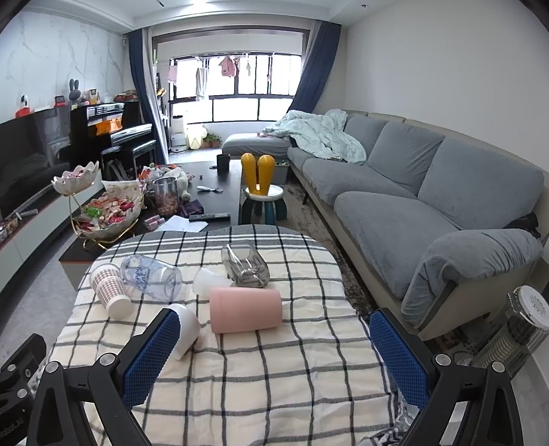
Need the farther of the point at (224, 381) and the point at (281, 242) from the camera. the point at (281, 242)
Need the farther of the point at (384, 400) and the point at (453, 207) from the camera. the point at (453, 207)
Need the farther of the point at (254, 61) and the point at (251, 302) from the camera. the point at (254, 61)
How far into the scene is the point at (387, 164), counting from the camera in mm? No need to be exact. approximately 1581 mm
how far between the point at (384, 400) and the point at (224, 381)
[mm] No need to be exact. approximately 226 mm
